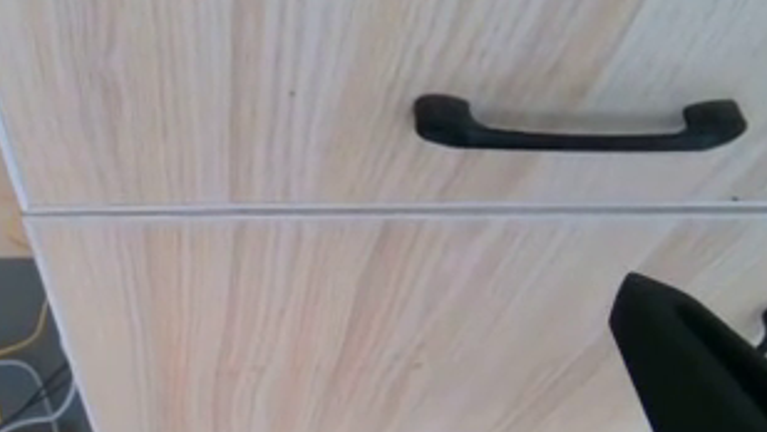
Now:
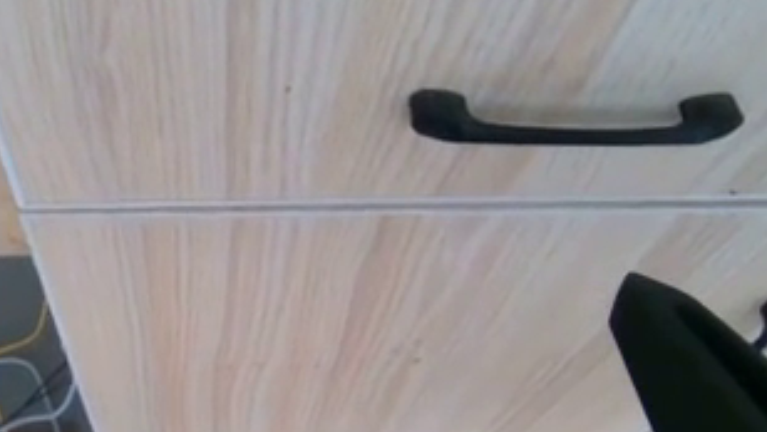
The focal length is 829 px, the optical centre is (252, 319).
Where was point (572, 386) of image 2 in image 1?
[573, 390]
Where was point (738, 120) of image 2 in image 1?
[742, 127]
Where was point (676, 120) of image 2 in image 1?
[680, 126]
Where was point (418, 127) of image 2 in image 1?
[422, 132]
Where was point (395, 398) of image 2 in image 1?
[396, 402]
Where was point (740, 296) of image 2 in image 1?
[742, 302]
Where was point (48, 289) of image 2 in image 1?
[49, 291]
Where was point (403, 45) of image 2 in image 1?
[408, 51]
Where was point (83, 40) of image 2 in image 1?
[87, 44]
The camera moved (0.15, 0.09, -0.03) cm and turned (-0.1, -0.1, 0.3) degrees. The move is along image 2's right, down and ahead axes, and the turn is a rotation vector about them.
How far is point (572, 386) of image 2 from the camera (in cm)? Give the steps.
Match in image 1: (573, 390)
Lens distortion: small
With the camera's turn undone = (573, 390) rotated by (0.1, 0.1, -0.3) degrees = (575, 387)
Disparity in x = 575 - 572 = 3 px, too small to triangulate
Depth: about 57.1 cm
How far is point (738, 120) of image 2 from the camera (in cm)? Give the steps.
Match in image 1: (742, 127)
Lens distortion: small
With the camera's turn undone = (742, 127) rotated by (0.1, 0.1, -0.3) degrees = (743, 123)
Disparity in x = 743 - 738 = 5 px, too small to triangulate
Depth: about 31.5 cm
